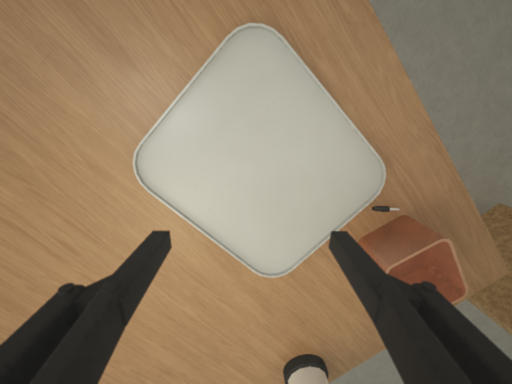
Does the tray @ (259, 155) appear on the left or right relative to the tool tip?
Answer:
The lateral correction needed for the tray @ (259, 155) is to the right.
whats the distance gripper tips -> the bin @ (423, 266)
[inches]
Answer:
The Euclidean distance from the gripper fingertips to the bin @ (423, 266) is 16.1 inches.
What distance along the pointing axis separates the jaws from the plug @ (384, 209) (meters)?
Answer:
The along-axis distance from the fingertips to the plug @ (384, 209) works out to 0.191 meters.
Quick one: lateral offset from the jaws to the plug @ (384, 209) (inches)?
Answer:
For the fingers to line up with the plug @ (384, 209), the hand should shift 8.1 inches right.
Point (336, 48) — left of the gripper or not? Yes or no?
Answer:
no
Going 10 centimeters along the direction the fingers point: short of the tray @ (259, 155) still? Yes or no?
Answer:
yes
